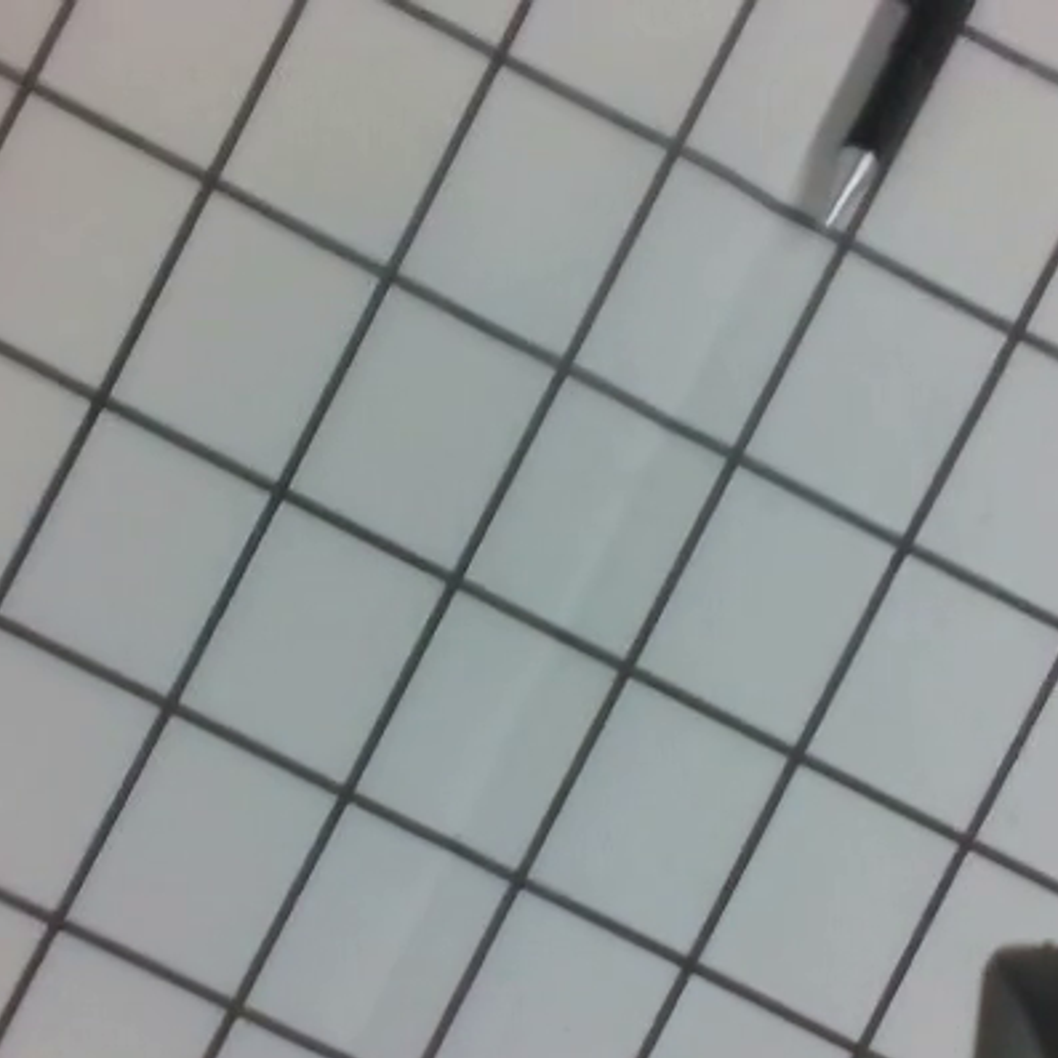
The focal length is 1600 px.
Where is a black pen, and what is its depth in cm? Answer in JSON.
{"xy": [904, 51], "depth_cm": 31.3}
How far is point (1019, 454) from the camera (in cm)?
31.8
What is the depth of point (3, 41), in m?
0.305
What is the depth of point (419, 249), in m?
0.310
